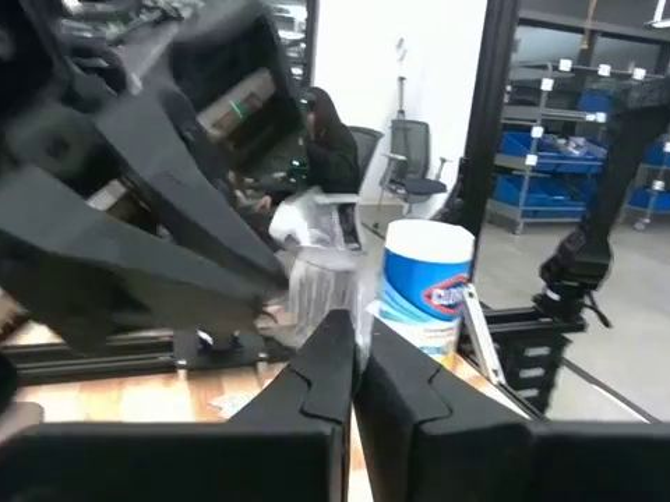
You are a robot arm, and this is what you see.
> Estimate how far from the lens the surface at (81, 300) is. I need it in cm. Tell me briefly.
11.6 cm from the camera.
> Give me the direct distance from the surface at (57, 260) to the surface at (563, 272). I need it in cm. Tell me briefly.
Close to 82.4 cm.
> What's the depth of the surface at (458, 388) in this frame (cm)? Tell me briefly.
Its depth is about 6.9 cm.
> What distance is the surface at (57, 260) from the camera at (cm)? Tell me briefly.
Roughly 10.7 cm from the viewpoint.
> What distance is there between the surface at (81, 300) and the surface at (317, 57) (cm)? Tell me briefly.
roughly 471.8 cm
> Depth to the surface at (610, 345), please. I need it in cm. Tell me briefly.
268.5 cm.
